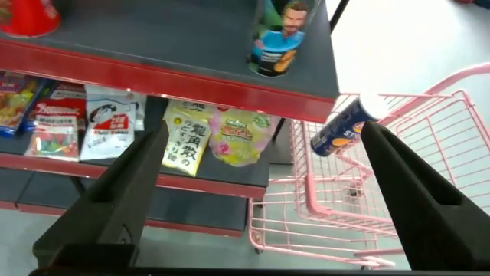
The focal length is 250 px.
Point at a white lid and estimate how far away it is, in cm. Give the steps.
Location: (374, 106)
Opposite edges: (367, 92), (380, 119)
Span in the image = sqrt((380 - 367)^2 + (119 - 92)^2) = 30 px
True span: about 6.2 cm
Distance from the camera = focal length * true span / span in the image = 250 * 6.2 / 30 = 51.7 cm
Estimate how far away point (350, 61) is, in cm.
190.5
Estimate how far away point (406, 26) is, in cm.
225.0
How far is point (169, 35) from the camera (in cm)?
34.5
